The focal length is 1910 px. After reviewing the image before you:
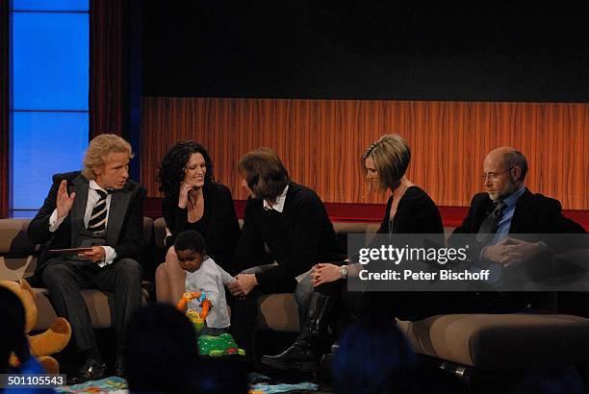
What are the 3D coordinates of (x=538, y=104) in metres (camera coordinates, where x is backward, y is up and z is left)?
(-14.27, 0.69, -1.82)

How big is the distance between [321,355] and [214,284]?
58 cm

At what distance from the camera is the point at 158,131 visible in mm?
14383

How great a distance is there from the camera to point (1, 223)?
9.24 m

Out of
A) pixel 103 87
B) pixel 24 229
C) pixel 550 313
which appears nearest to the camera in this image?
pixel 550 313

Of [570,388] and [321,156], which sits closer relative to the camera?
[570,388]

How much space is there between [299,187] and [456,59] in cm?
602

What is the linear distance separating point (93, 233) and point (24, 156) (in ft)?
14.6

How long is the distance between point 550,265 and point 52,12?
6.32 m

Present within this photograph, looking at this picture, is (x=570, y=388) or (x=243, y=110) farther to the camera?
(x=243, y=110)

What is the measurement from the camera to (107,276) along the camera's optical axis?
27.8 feet

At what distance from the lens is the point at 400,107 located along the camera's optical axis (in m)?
14.4

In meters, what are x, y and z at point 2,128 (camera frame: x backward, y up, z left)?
(-12.74, 0.46, 1.95)

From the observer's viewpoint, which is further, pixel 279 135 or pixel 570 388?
pixel 279 135

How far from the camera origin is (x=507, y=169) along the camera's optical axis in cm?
770

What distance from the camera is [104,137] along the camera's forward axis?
8.98m

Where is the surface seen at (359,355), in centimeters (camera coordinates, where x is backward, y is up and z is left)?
(-275, -23, -9)

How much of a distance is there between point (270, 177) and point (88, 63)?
4.66 meters

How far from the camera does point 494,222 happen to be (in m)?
7.86

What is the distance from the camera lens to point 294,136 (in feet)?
47.6

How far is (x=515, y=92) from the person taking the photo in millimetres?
14422

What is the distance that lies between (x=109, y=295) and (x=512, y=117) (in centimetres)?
646

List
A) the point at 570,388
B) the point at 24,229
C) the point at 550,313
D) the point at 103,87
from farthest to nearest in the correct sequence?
the point at 103,87
the point at 24,229
the point at 550,313
the point at 570,388
